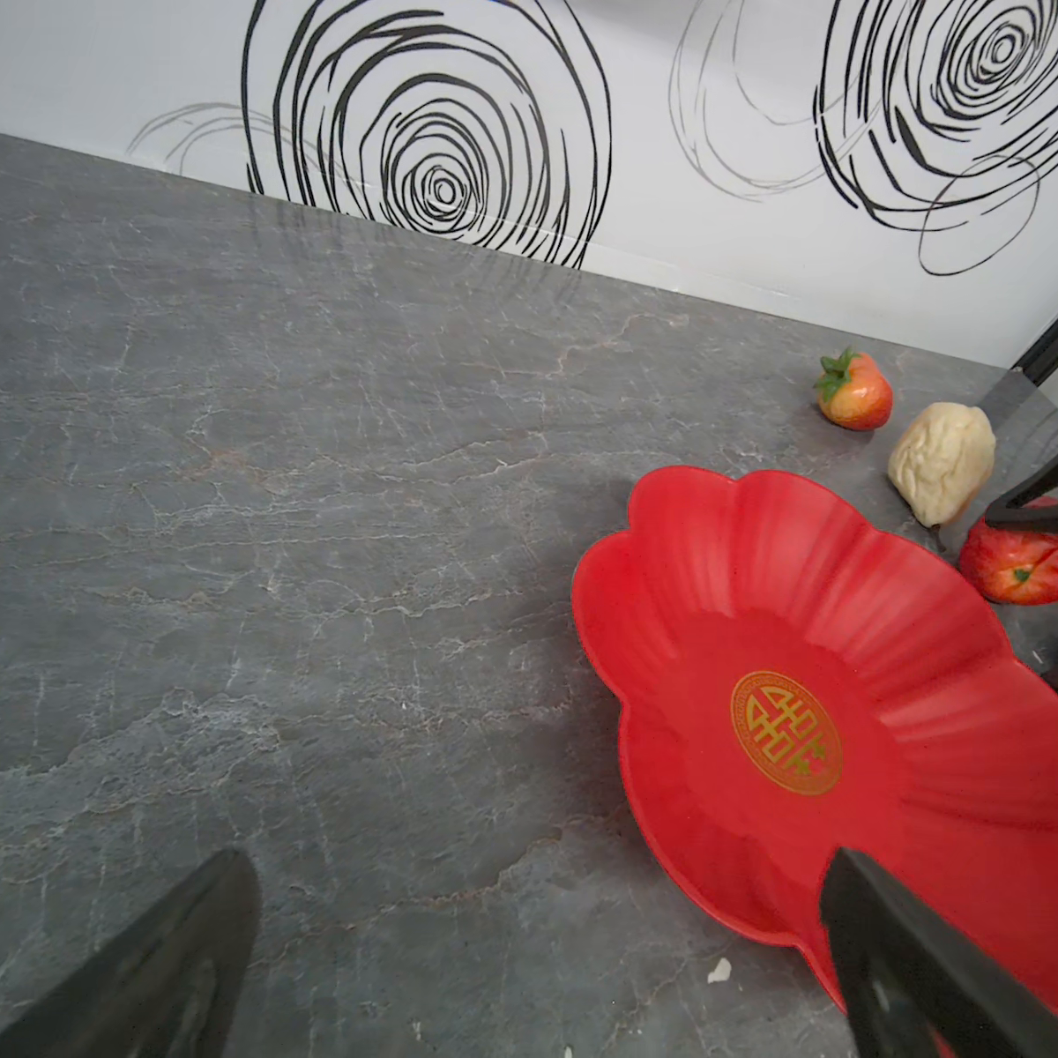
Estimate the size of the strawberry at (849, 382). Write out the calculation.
Physical span ≈ 6.2 cm
Endpoints: (840, 355), (866, 430)
Apparent span = √((866 − 840)² + (430 − 355)²) = 79 px
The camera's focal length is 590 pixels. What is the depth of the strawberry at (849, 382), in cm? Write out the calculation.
Distance from the camera = focal length × physical span / apparent span = 590 × 6.2 / 79 = 46.3 cm
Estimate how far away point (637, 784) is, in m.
0.204
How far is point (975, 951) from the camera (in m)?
0.070
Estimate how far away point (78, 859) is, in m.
0.189
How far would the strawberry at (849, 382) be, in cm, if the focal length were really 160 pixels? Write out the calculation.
Distance from the camera = focal length × physical span / apparent span = 160 × 6.2 / 79 = 12.6 cm
